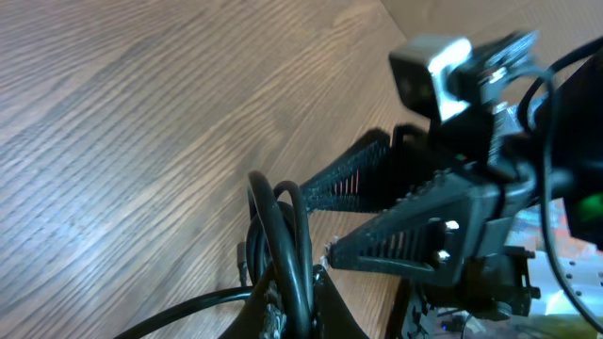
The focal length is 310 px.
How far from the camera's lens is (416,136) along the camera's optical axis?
21.4 cm

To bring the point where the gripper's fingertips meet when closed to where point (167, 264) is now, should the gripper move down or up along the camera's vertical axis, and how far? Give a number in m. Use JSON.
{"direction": "down", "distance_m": 0.055}

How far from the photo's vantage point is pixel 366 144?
21.1cm

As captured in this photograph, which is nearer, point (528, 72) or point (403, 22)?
point (528, 72)

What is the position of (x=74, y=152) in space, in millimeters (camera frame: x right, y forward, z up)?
(-200, 267, 16)

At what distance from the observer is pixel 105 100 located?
295mm

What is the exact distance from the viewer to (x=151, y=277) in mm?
276

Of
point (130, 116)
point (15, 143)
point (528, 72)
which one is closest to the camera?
point (528, 72)

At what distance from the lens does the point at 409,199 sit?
0.16 m

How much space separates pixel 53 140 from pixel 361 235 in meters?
0.27

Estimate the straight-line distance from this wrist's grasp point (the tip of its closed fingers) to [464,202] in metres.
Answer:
0.10

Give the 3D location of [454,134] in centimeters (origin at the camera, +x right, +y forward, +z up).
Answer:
(9.4, 18.8, 2.2)

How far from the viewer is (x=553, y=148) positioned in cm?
19.5

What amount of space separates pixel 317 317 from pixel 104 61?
13.59 inches

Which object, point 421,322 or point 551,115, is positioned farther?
point 421,322

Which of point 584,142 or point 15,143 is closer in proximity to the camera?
point 584,142

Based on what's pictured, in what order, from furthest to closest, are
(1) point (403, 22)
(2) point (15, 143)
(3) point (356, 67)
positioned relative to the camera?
(1) point (403, 22) → (3) point (356, 67) → (2) point (15, 143)

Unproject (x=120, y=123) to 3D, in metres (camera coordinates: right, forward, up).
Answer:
(-0.178, 0.298, 0.045)

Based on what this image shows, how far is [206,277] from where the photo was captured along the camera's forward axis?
30.6cm

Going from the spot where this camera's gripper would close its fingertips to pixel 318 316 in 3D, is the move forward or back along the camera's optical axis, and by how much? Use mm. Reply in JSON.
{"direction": "back", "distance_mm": 33}

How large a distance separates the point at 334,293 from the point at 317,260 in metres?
0.34

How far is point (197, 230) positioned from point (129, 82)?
0.17 meters

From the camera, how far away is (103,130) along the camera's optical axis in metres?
0.29

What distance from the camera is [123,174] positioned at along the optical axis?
0.939ft

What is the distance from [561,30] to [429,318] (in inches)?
25.75

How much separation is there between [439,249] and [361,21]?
0.61 m

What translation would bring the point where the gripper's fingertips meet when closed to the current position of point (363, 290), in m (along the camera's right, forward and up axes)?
(0.087, 0.337, -0.137)
